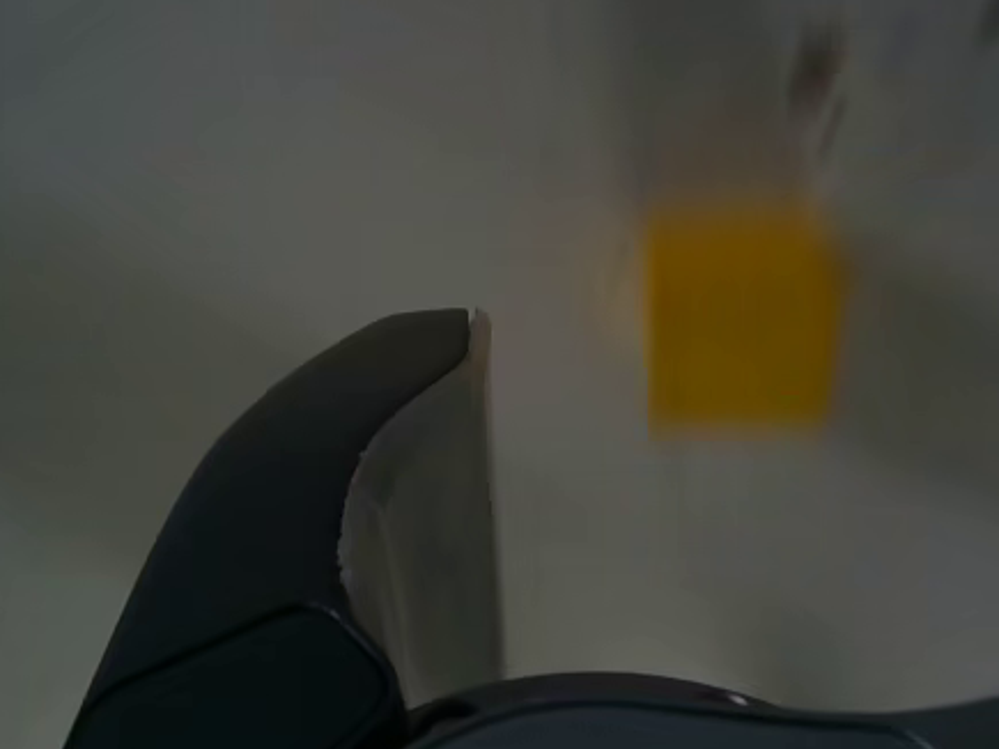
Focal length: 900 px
narrower than 4 in, the yellow cube? (Y/N) -> Y
